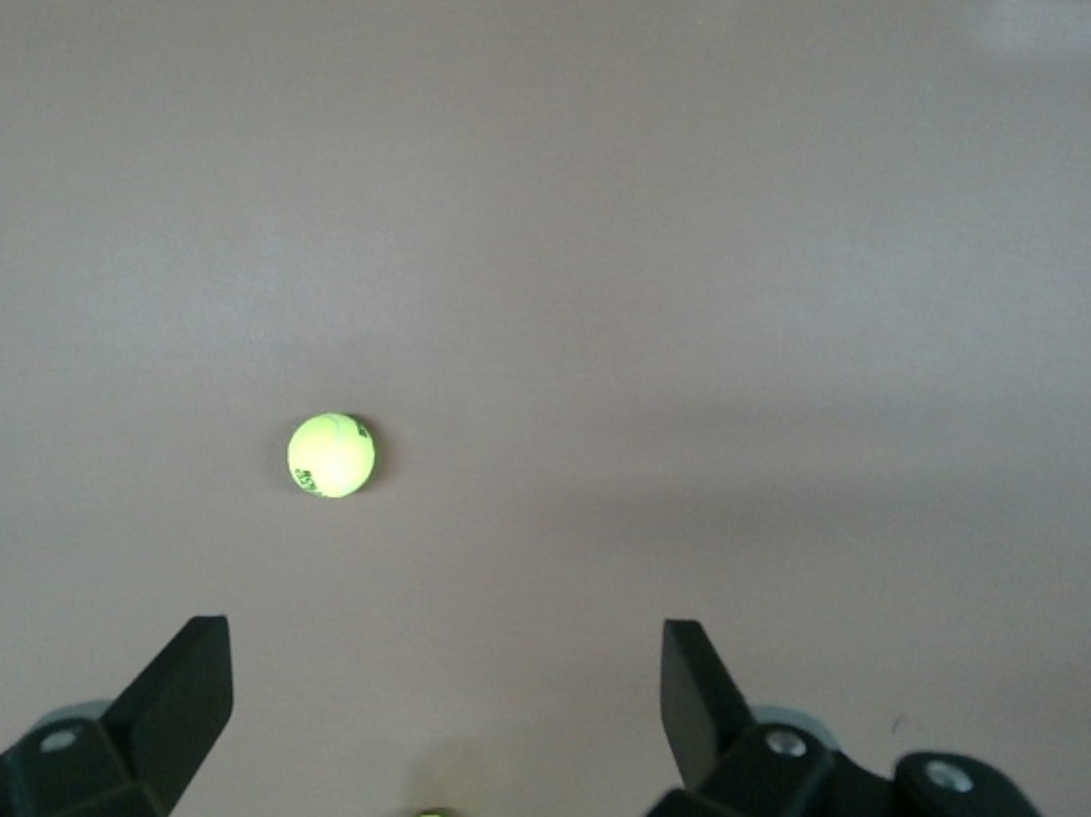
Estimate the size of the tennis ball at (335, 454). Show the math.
Real size: about 6.6 cm
Endpoints: (288, 454), (373, 454)
Apparent size = 373 - 288 = 85 px
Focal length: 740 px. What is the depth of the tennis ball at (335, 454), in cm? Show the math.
Distance = focal length * real size / apparent size = 740 * 6.6 / 85 = 57.5 cm
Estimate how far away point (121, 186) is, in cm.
61.3
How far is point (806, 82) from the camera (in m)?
0.607
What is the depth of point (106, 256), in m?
0.617
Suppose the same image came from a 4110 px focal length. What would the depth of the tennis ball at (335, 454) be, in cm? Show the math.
Distance = focal length * real size / apparent size = 4110 * 6.6 / 85 = 319.1 cm
